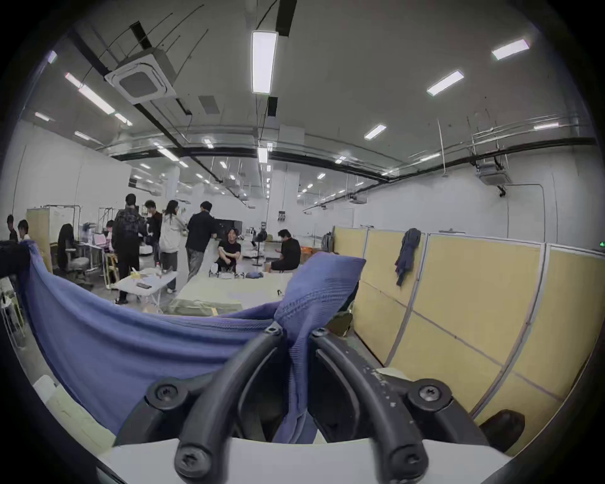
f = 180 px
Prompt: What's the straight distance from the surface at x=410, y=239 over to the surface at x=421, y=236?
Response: Best guess: 11.2 centimeters.

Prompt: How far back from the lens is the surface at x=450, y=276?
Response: 94.0 centimeters from the camera.

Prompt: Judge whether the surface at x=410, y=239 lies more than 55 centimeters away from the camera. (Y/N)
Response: Y.

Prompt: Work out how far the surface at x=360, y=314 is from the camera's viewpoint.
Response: About 192.0 centimeters from the camera.

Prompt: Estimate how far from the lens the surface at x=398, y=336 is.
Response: Close to 129.4 centimeters.

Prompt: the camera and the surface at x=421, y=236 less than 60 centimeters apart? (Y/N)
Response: N.

